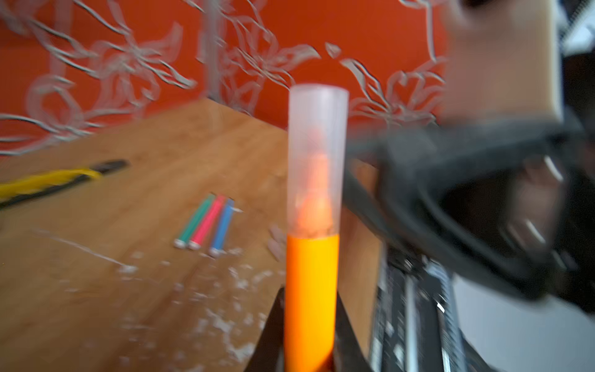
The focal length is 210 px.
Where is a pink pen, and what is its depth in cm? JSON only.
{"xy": [203, 228], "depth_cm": 36.7}
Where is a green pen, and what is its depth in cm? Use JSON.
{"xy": [180, 242], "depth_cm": 34.0}
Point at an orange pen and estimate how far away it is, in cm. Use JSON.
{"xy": [317, 102], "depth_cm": 4.9}
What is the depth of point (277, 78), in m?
0.733
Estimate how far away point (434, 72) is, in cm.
56.2
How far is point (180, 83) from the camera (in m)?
0.714
